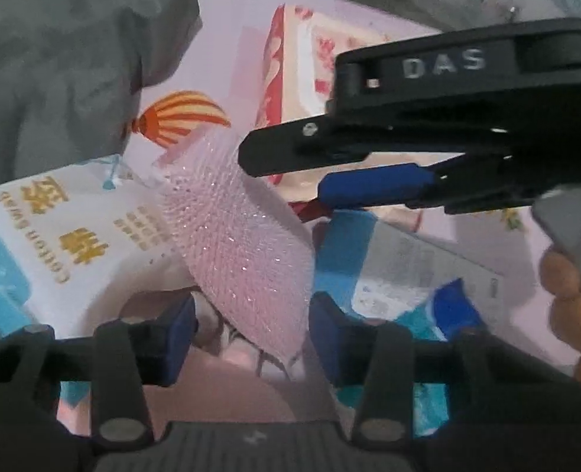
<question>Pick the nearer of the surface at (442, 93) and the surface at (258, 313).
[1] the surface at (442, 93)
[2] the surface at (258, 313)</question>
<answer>[1]</answer>
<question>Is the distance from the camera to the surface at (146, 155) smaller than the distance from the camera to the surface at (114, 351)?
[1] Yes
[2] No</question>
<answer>[2]</answer>
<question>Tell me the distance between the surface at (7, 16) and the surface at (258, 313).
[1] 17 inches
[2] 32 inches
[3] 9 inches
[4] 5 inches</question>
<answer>[3]</answer>
